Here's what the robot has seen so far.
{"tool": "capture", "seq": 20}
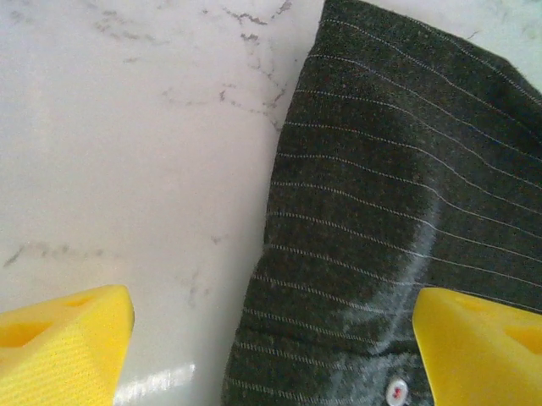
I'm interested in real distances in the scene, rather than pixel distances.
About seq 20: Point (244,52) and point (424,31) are 8.4 cm apart.
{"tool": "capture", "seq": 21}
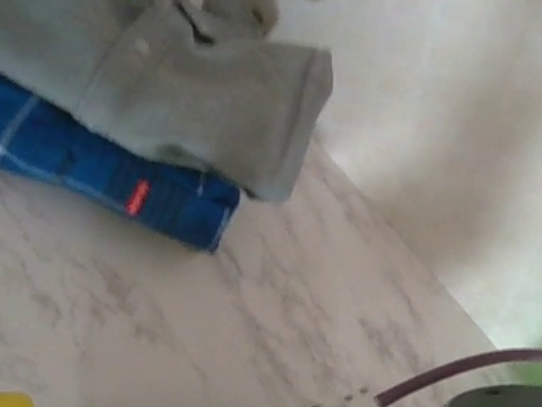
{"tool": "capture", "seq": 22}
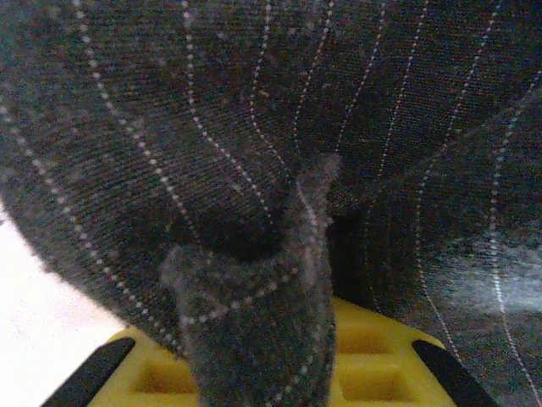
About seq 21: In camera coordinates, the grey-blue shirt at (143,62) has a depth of 44.6 cm.
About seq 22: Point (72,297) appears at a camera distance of 8.8 cm.
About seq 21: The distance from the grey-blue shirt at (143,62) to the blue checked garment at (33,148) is 9.5 cm.
